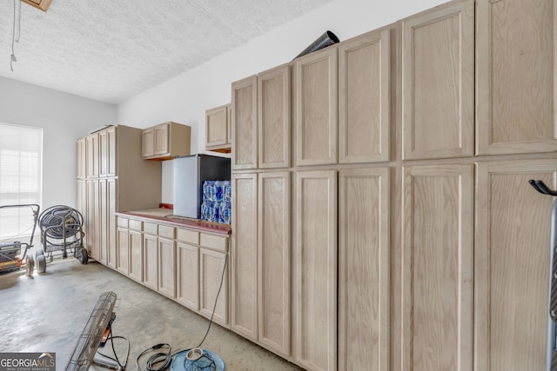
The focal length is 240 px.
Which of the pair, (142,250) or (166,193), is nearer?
(142,250)

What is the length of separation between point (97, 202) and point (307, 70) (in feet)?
13.8

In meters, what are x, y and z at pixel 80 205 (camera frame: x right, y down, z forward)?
(-3.81, 0.38, 4.68)

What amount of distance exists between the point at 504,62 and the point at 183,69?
3815 mm

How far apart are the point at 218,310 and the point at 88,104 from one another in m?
5.02

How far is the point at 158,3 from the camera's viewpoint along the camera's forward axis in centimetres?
233

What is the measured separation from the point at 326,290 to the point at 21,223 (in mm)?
5555

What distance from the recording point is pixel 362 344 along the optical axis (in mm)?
1503

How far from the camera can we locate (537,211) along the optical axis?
1062 mm

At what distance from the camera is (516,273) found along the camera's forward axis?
1098 mm

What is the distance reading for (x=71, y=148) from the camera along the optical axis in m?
4.72

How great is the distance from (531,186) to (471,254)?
389 millimetres

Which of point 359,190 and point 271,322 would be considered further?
point 271,322

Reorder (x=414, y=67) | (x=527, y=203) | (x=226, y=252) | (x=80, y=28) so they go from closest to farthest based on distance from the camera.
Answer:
(x=527, y=203) → (x=414, y=67) → (x=226, y=252) → (x=80, y=28)

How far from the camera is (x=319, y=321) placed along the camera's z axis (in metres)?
1.67

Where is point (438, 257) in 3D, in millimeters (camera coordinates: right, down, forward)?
(832, 376, 1267)

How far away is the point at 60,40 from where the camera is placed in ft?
9.56

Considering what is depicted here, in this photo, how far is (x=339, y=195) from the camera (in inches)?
62.5

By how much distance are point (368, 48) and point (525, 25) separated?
0.68m

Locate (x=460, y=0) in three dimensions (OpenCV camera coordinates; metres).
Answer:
(0.89, -0.91, 1.19)

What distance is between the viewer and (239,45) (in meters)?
3.07

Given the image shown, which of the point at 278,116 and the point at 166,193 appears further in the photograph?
the point at 166,193

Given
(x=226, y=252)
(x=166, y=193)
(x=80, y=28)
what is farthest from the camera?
(x=166, y=193)
